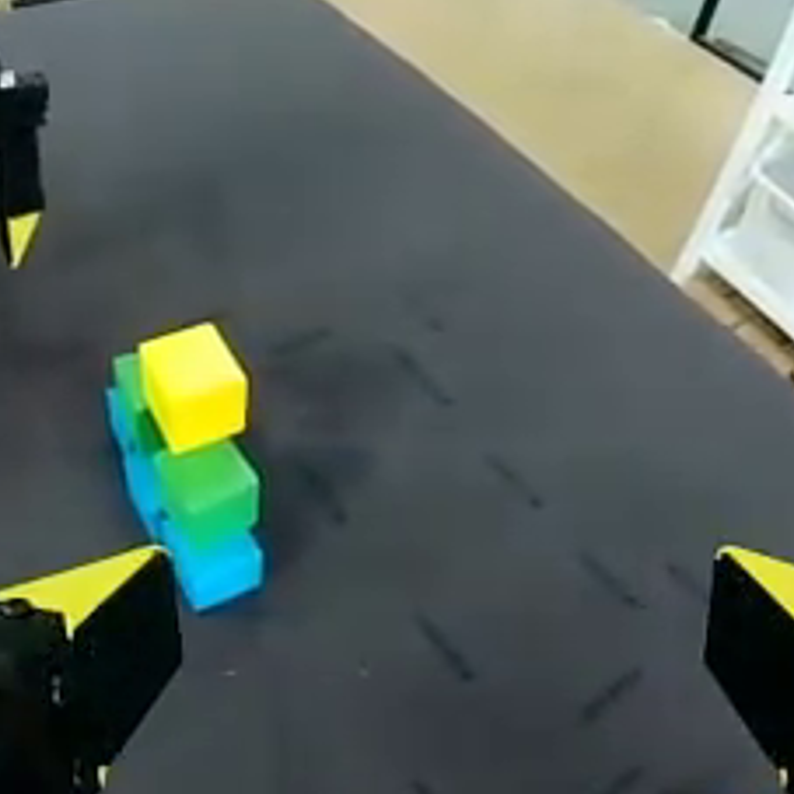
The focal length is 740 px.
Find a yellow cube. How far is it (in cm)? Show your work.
Pixel: (194, 379)
Endpoints: (178, 334), (213, 441)
Apparent span = √((213 - 178)² + (441 - 334)²) = 113 px
Physical span ≈ 4.0 cm
Depth = focal length · physical span / apparent span = 740 · 4.0 / 113 = 26.2 cm
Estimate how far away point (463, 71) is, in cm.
244.3
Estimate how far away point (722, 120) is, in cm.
270.0
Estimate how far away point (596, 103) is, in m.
2.516
